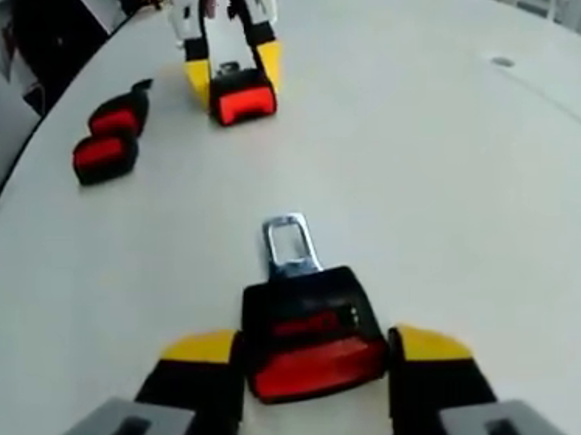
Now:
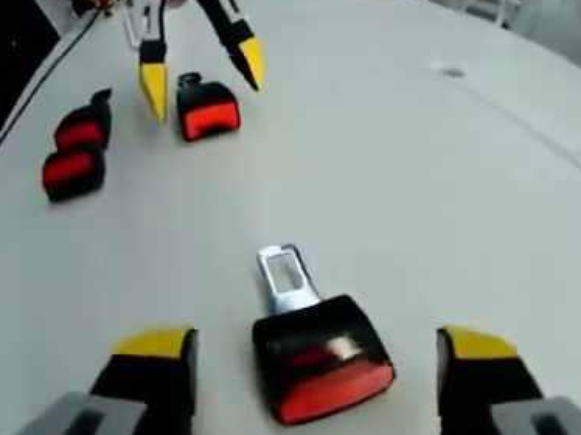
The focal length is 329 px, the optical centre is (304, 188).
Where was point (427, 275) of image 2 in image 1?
[465, 273]
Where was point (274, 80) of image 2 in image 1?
[314, 71]
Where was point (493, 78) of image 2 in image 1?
[542, 70]
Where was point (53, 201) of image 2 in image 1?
[84, 184]
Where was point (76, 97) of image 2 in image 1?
[115, 86]
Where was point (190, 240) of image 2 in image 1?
[214, 224]
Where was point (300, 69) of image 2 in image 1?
[344, 58]
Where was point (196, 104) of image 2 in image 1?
[230, 89]
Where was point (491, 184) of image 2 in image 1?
[539, 177]
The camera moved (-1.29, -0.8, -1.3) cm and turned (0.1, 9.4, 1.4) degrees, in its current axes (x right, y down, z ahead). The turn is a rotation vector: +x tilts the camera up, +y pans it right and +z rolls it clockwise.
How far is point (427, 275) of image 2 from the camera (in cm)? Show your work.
In image 1: (465, 273)
Lens distortion: too large to triangulate
Estimated depth ≈ 17.2 cm
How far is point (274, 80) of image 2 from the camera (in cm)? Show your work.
In image 1: (314, 71)
Lens distortion: too large to triangulate
Estimated depth ≈ 36.1 cm
